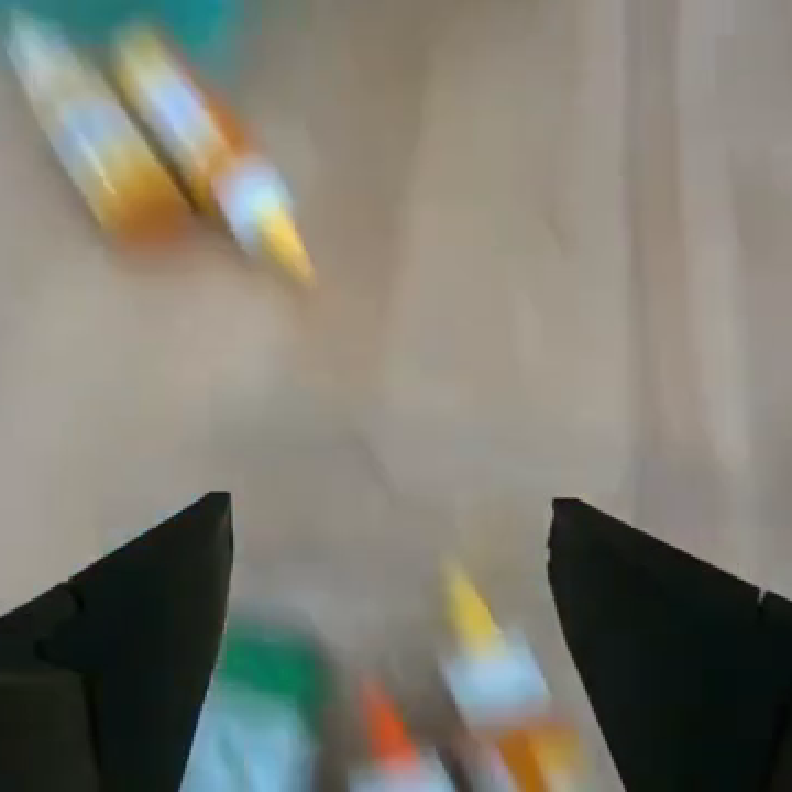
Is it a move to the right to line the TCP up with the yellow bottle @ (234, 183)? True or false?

false

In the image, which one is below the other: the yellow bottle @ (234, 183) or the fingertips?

The fingertips appear below the yellow bottle @ (234, 183) in the image.

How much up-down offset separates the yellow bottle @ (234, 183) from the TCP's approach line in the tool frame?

Around 0.041 meters up, I think.

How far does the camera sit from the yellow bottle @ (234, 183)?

It's about 0.278 meters away.

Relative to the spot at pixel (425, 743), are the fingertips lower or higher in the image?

In the image, the fingertips appear higher than the spot at pixel (425, 743).

